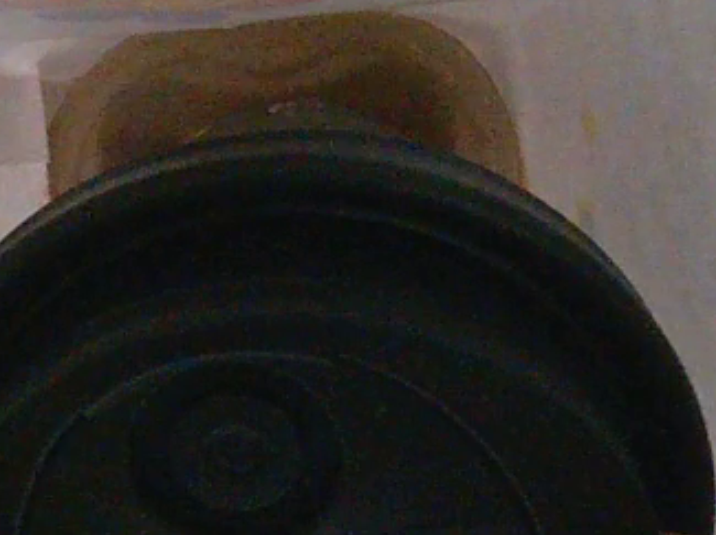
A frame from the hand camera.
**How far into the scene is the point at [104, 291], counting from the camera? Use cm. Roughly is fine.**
It's 8 centimetres away.

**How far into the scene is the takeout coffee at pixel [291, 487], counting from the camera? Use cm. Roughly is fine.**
It's 8 centimetres away.

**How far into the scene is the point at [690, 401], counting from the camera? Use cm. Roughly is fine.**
It's 9 centimetres away.

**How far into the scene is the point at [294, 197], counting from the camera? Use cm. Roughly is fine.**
It's 8 centimetres away.

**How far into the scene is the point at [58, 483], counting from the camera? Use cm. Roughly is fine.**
It's 7 centimetres away.

